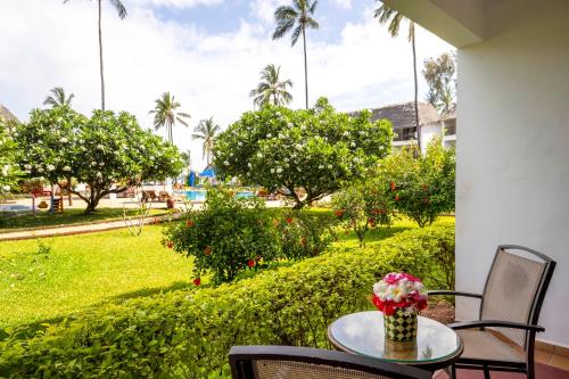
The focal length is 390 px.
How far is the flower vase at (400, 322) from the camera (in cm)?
194.6
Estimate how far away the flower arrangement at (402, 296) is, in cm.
194.6
